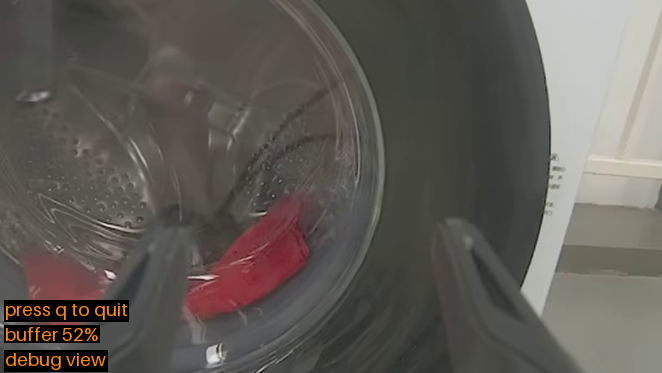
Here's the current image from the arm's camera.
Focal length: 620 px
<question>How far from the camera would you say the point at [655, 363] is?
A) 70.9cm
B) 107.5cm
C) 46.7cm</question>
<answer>B) 107.5cm</answer>
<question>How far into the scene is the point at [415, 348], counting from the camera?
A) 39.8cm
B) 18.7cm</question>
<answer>A) 39.8cm</answer>
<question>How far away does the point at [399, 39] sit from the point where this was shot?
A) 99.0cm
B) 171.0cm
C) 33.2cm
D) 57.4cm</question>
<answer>C) 33.2cm</answer>
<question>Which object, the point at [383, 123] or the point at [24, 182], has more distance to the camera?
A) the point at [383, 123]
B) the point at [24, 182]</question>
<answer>B) the point at [24, 182]</answer>
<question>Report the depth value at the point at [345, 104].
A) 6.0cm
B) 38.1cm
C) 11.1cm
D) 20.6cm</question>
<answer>B) 38.1cm</answer>
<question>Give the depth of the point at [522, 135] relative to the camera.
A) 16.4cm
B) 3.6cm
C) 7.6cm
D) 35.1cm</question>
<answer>D) 35.1cm</answer>
